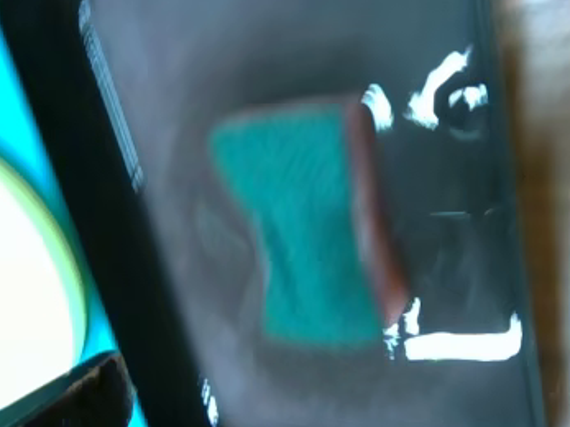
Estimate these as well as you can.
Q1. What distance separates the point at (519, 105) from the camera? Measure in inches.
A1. 6.9 in

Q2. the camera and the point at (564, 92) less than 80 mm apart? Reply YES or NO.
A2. NO

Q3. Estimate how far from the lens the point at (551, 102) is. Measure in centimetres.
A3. 16.9 cm

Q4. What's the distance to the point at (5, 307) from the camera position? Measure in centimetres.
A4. 35.5 cm

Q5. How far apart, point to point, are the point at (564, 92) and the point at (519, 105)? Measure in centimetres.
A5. 1.5 cm

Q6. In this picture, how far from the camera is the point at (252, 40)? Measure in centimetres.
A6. 21.2 cm

